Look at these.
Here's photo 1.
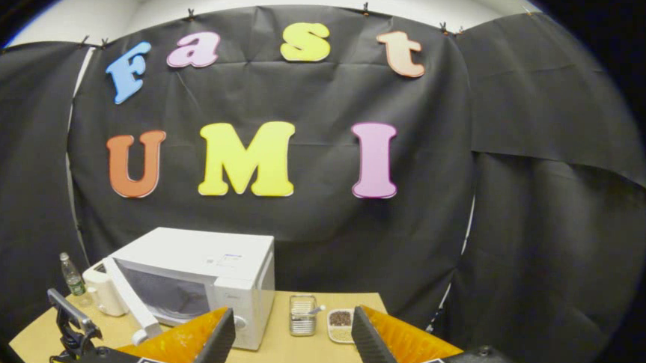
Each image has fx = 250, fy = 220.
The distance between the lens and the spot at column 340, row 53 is 0.827 m.
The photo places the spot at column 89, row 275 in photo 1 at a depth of 0.399 m.
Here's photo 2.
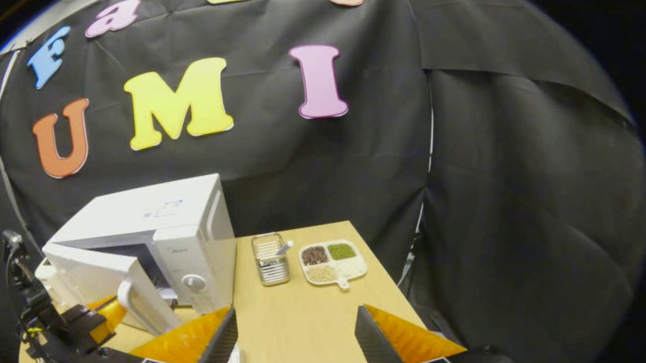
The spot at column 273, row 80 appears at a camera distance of 0.693 m.
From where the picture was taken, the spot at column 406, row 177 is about 0.902 m away.
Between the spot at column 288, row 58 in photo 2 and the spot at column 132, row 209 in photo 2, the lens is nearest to the spot at column 132, row 209 in photo 2.
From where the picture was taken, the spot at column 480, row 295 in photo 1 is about 0.660 m away.
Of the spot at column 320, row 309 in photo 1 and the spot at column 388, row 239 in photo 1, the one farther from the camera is the spot at column 388, row 239 in photo 1.
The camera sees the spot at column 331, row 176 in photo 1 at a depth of 0.831 m.
